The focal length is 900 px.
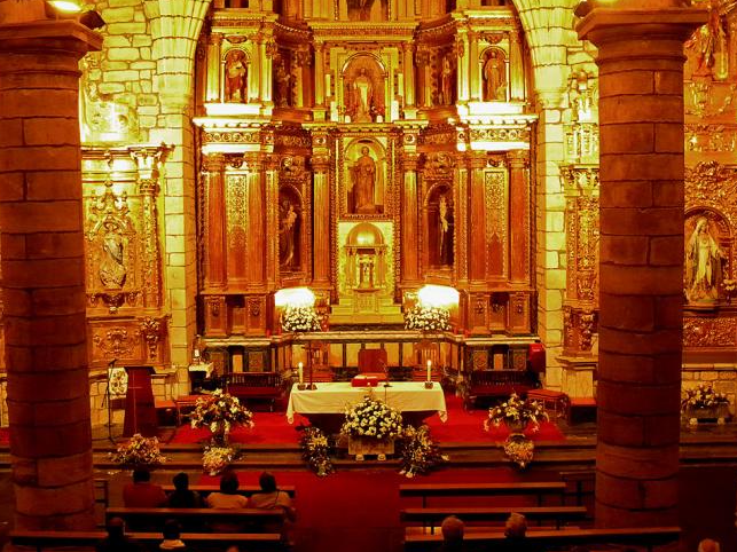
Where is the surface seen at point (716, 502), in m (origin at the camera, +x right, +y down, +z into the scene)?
(4.64, 3.01, 12.11)

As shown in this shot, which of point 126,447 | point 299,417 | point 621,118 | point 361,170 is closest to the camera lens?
point 621,118

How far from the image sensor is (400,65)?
19.3 m

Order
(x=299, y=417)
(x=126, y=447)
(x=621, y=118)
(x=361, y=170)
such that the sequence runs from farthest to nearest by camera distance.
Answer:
(x=361, y=170), (x=299, y=417), (x=126, y=447), (x=621, y=118)

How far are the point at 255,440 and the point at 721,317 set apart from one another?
879cm

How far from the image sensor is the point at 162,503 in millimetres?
10341

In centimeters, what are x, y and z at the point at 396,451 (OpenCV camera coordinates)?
(44, 278, 1435)

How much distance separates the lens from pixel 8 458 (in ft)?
48.5

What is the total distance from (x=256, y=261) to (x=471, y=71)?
5873 millimetres

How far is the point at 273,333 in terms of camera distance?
1867 cm

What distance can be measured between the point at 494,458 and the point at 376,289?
6.15m

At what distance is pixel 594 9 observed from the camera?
31.1ft

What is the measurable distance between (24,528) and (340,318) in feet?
33.5

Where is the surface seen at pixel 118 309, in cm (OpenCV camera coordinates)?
(-484, 65, 1742)

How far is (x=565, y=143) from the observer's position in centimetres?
1743

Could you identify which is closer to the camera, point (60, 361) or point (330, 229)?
point (60, 361)

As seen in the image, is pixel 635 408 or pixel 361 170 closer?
pixel 635 408

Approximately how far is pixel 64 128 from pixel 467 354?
34.5ft

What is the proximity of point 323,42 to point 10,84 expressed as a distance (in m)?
10.5

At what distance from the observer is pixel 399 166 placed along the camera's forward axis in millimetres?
19550

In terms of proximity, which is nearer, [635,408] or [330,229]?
[635,408]

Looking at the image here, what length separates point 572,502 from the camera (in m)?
12.3

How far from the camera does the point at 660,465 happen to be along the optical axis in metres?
9.56
